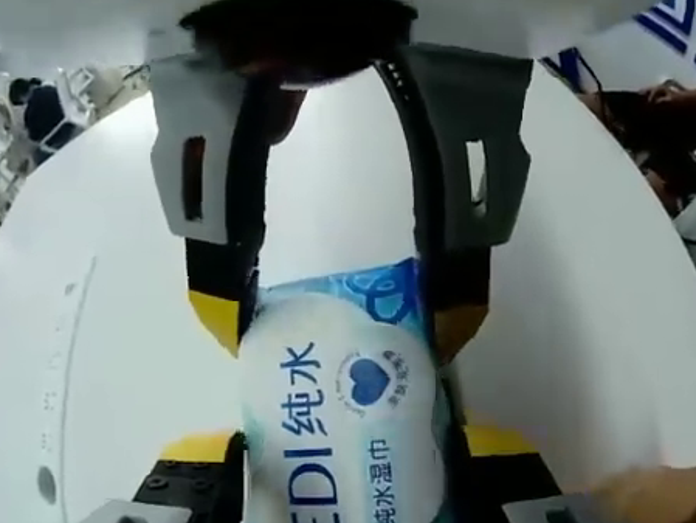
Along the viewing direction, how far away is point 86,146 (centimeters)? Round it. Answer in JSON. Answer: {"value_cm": 48}
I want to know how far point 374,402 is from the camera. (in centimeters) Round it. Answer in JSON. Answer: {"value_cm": 10}
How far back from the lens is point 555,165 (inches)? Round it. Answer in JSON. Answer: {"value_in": 9}
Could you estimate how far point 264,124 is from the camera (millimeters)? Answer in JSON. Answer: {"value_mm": 89}
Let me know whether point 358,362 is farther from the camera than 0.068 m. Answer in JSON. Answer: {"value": true}
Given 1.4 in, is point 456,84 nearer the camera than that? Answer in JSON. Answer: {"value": false}
